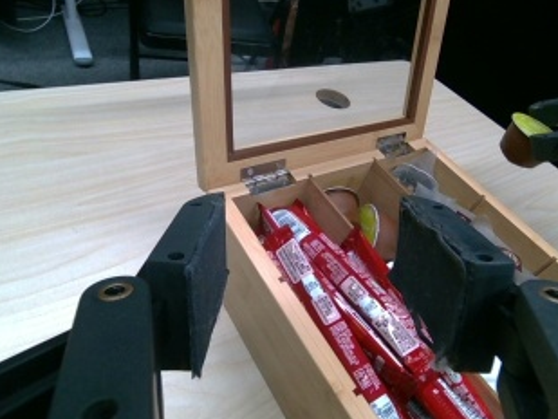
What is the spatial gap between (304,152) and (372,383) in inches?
6.56

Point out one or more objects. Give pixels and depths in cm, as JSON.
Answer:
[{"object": "red sachets", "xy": [340, 306], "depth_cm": 22.6}]

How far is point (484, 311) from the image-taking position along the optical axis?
0.241 ft

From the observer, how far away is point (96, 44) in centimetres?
166.5

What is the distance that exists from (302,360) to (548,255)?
0.22m

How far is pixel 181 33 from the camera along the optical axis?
3.469 ft

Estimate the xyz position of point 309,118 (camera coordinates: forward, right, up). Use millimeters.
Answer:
(295, 23, 69)

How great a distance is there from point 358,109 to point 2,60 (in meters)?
1.63

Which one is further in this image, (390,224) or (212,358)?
(390,224)

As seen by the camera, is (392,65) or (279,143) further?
(392,65)

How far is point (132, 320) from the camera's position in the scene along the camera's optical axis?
2.43 inches

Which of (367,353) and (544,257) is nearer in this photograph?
(367,353)

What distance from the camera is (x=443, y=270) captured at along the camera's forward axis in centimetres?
8.0

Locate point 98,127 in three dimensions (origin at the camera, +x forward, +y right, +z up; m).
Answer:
(0.388, -0.180, 0.082)

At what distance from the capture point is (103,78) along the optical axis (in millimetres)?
1513

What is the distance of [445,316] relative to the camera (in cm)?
7.9

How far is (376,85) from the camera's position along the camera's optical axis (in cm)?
32.0

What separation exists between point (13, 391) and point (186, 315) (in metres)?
0.03
